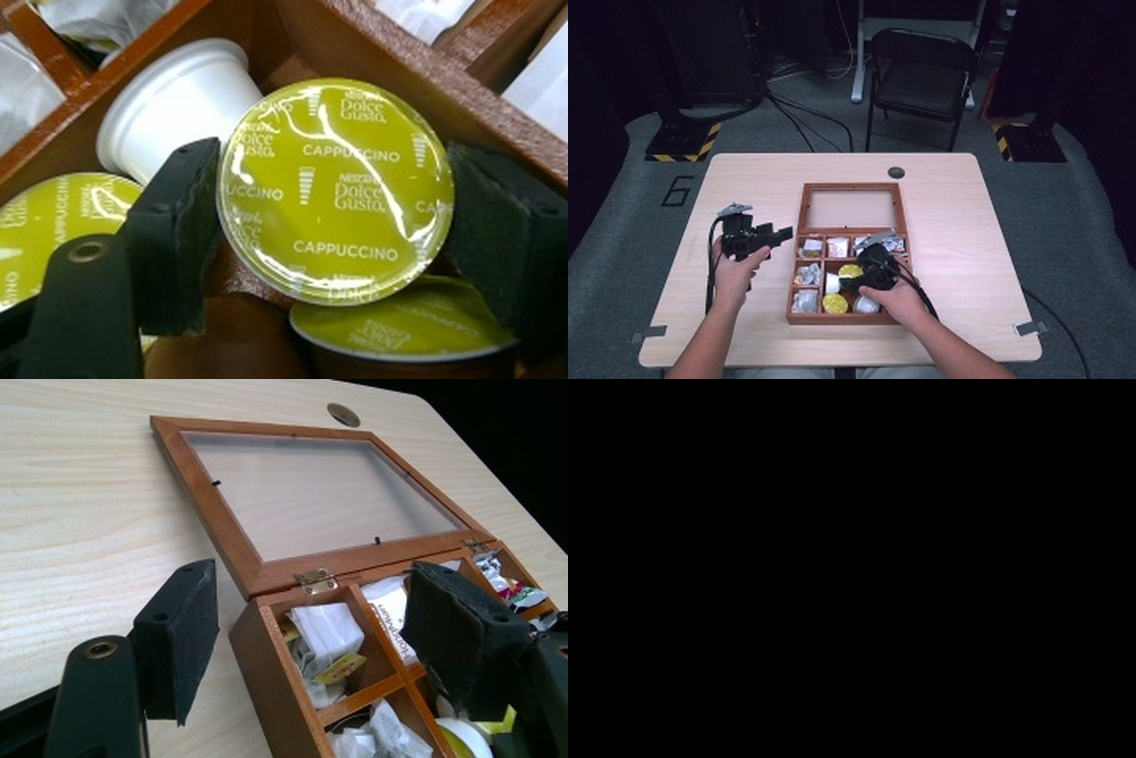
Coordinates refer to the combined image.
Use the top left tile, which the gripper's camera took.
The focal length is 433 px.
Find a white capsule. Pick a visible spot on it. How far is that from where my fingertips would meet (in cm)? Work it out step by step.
Where the fingertips would meet: at (327, 165), depth ≈ 11.2 cm
White capsule: at (181, 102), depth ≈ 10.9 cm
Ahead = object depth − fingertip depth = 10.9 − 11.2 = -0.3 cm
Right of the fingertips ≈ -3.7 cm
Down from the fingertips ≈ -1.6 cm
Straight-line distance = √(ahead² + right² + down²) = √((-0.3)² + (-3.7)² + (-1.6)²) = 4.0 cm
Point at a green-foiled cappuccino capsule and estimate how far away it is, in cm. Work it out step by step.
Position in the image: (334, 191)
Opposite edges: (219, 191), (453, 191)
Size in pixels = 453 − 219 = 234 px
Physical size ≈ 4.5 cm
Distance from the camera = focal length × physical size ÷ size in pixels = 433 × 4.5 ÷ 234 = 8.3 cm
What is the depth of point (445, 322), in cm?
7.9
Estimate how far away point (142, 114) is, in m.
0.113
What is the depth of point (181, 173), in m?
0.078
